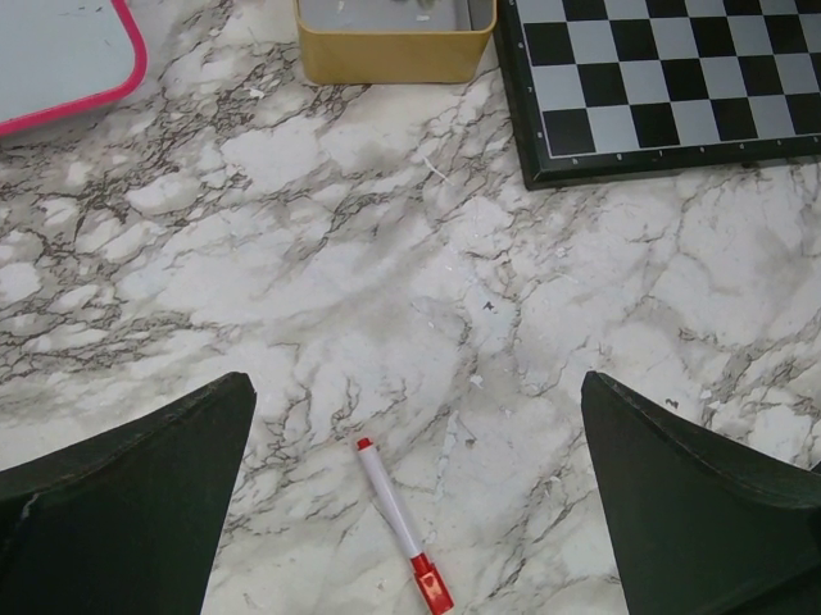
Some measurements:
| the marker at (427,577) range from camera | 31 cm. |
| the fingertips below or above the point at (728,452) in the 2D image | Above. |
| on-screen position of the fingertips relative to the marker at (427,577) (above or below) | Above. |
